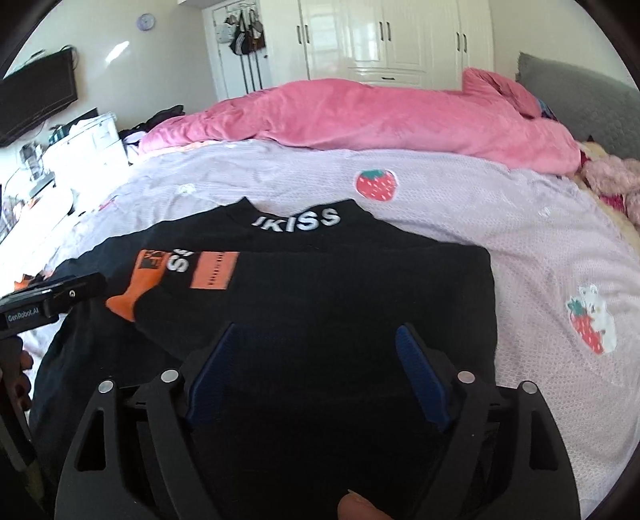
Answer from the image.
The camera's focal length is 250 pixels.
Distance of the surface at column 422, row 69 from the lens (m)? The surface at column 422, row 69 lies at roughly 1.719 m from the camera.
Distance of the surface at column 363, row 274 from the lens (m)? The surface at column 363, row 274 lies at roughly 0.191 m from the camera.
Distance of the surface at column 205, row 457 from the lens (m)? The surface at column 205, row 457 lies at roughly 0.097 m from the camera.
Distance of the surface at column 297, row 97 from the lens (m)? The surface at column 297, row 97 lies at roughly 0.455 m from the camera.
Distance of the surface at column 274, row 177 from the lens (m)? The surface at column 274, row 177 lies at roughly 0.358 m from the camera.
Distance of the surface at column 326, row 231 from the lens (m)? The surface at column 326, row 231 lies at roughly 0.239 m from the camera.
